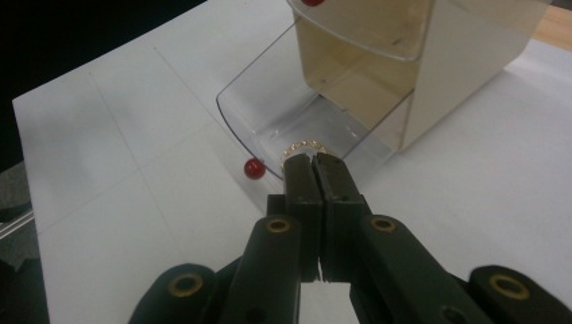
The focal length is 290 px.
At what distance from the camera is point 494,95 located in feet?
0.874

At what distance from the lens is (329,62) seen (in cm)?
29.7

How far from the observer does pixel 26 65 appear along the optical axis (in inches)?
19.17

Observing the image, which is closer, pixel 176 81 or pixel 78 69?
pixel 176 81

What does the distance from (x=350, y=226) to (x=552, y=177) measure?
0.741 feet

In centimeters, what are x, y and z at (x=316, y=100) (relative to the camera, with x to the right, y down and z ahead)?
(3.2, -6.2, 30.1)

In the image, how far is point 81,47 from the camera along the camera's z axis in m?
0.503

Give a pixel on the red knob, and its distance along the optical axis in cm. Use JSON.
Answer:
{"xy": [254, 168], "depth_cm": 22.6}

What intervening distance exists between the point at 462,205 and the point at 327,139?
0.120 m

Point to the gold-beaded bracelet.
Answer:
[301,146]

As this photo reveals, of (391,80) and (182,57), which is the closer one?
(391,80)

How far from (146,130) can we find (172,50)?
14.5 cm

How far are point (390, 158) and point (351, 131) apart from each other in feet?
0.145

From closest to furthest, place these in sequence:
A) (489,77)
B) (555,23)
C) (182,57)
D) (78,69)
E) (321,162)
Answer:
(321,162) → (489,77) → (555,23) → (182,57) → (78,69)

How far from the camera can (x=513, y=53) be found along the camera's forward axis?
0.808ft

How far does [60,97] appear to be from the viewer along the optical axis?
1.279ft

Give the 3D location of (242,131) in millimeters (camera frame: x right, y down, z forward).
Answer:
(-43, -30, 295)

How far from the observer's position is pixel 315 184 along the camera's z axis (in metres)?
0.091

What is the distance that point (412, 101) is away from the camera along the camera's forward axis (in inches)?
7.21
